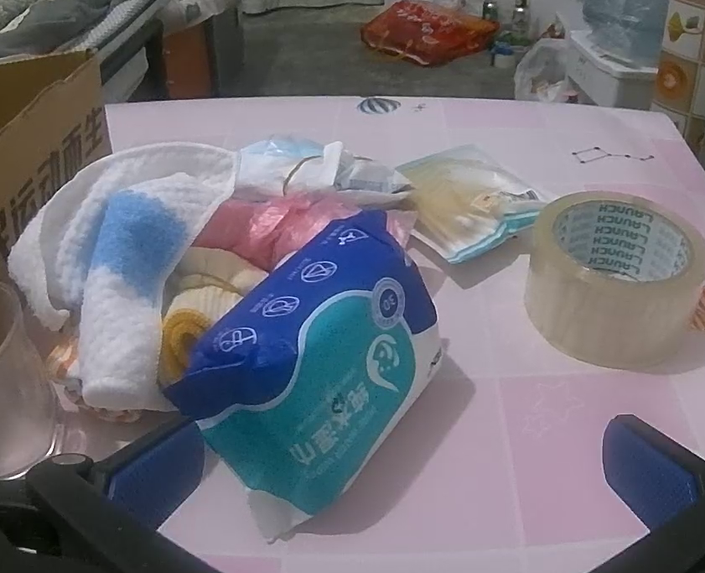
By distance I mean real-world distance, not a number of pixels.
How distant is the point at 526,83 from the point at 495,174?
143.7 centimetres

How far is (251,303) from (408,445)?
97 millimetres

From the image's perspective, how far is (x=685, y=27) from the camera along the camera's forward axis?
2.728 ft

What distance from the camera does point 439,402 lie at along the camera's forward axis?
0.973 ft

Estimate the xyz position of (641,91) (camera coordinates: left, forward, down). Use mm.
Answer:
(-521, 1013, -354)

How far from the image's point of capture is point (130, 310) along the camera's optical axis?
0.260 m

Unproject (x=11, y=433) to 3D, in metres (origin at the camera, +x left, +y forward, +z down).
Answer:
(0.150, 0.239, 0.064)

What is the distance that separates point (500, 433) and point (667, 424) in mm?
85

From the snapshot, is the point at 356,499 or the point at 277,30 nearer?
the point at 356,499

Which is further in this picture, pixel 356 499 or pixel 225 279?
pixel 225 279

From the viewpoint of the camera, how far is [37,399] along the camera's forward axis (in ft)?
0.833

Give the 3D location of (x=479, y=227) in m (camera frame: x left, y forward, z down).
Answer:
(-0.078, 0.376, -0.036)

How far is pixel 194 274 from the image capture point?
318 millimetres

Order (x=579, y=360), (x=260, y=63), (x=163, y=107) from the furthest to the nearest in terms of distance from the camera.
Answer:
(x=260, y=63)
(x=163, y=107)
(x=579, y=360)

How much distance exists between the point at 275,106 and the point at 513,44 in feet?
5.900

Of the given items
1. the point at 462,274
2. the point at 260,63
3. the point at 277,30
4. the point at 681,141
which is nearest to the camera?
the point at 462,274

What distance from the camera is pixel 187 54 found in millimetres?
1612

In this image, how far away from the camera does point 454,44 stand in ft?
6.691

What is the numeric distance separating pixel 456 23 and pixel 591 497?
211.1 cm

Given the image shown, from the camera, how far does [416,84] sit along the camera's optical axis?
188.6 centimetres

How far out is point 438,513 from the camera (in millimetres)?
247

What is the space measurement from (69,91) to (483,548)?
1.289 ft
